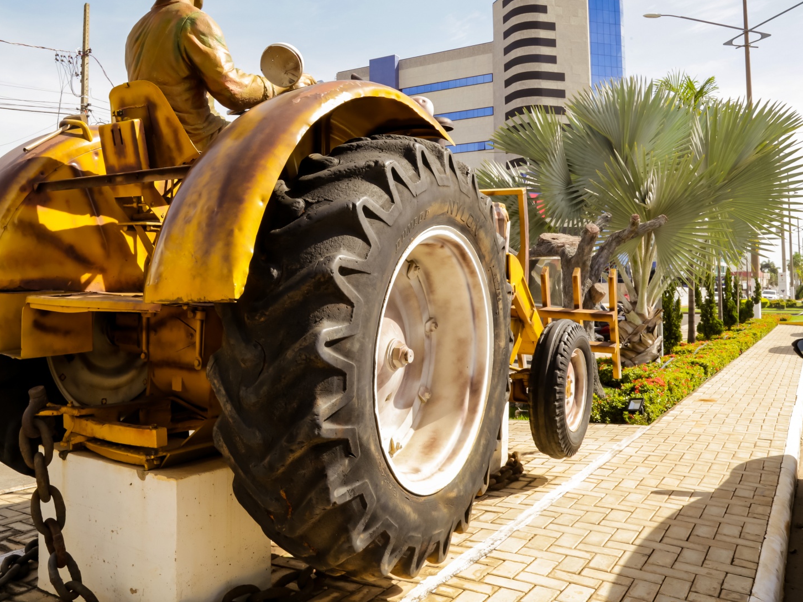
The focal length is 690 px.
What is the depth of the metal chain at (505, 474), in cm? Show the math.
Edge pixels: (517, 454), (487, 490)
Actual size ≈ 31.9 cm
Size in the image = sqrt((517 - 487)^2 + (490 - 454)^2) = 47 px
Depth = focal length * actual size / size in the image = 690 * 31.9 / 47 = 468.3 cm
